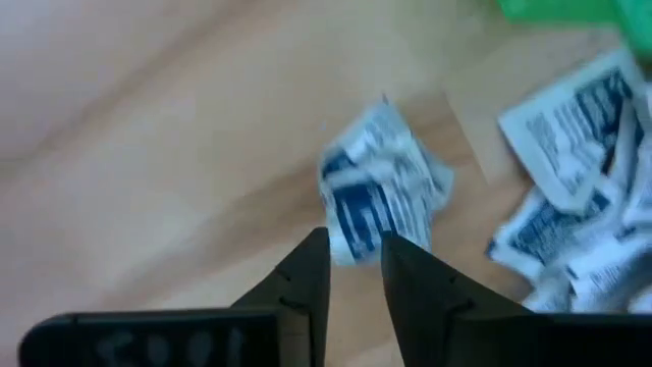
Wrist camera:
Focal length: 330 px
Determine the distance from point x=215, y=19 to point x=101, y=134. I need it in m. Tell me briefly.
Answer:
Roughly 0.058 metres.
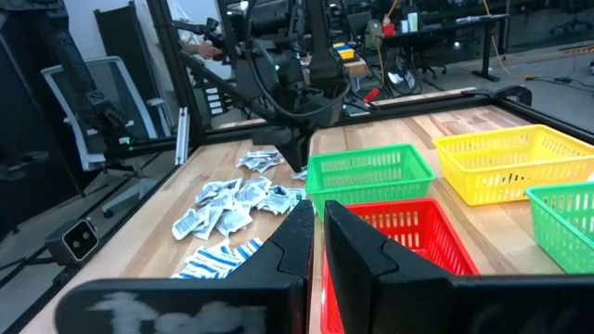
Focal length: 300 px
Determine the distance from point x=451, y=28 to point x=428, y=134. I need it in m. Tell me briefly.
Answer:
Roughly 3.614 metres.
